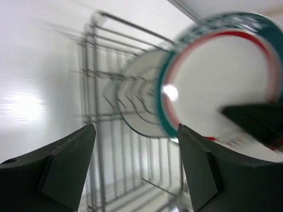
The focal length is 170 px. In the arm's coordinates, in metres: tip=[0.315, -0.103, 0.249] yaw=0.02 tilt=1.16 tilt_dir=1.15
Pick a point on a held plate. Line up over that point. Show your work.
Held plate: at (221, 75)
Going straight down, the gripper lands at: (47, 126)
Offset right in the picture ≈ 0.158 m
Offset up in the picture ≈ 0.075 m
Picture right, in the arm's axes = (cos(yaw), sin(yaw)) = (cos(0.02), sin(0.02)) = (1.000, 0.020)
Picture up, in the arm's axes = (-sin(yaw), cos(yaw)) = (-0.020, 1.000)
Move = offset right × picture right + offset up × picture up = 0.158 × (1.000, 0.020) + 0.075 × (-0.020, 1.000) = (0.157, 0.078) m
Goal = tip + move = (0.315, -0.103) + (0.157, 0.078) = (0.472, -0.025) m
Distance to move = √(0.157² + 0.078²) = 0.175 m
Lined up to begin with (within 0.02 m)? 0.175 ≥ 0.02, so no
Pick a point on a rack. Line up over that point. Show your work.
Rack: at (95, 110)
Going straight down, the gripper lands at: (47, 126)
Offset right in the picture ≈ 0.100 m
Offset up in the picture ≈ 0.036 m
Picture right, in the arm's axes = (cos(yaw), sin(yaw)) = (cos(0.02), sin(0.02)) = (1.000, 0.020)
Picture up, in the arm's axes = (-sin(yaw), cos(yaw)) = (-0.020, 1.000)
Move = offset right × picture right + offset up × picture up = 0.100 × (1.000, 0.020) + 0.036 × (-0.020, 1.000) = (0.099, 0.038) m
Goal = tip + move = (0.315, -0.103) + (0.099, 0.038) = (0.414, -0.065) m
Distance to move = √(0.099² + 0.038²) = 0.106 m
Lined up to begin with (within 0.02 m)? 0.106 ≥ 0.02, so no
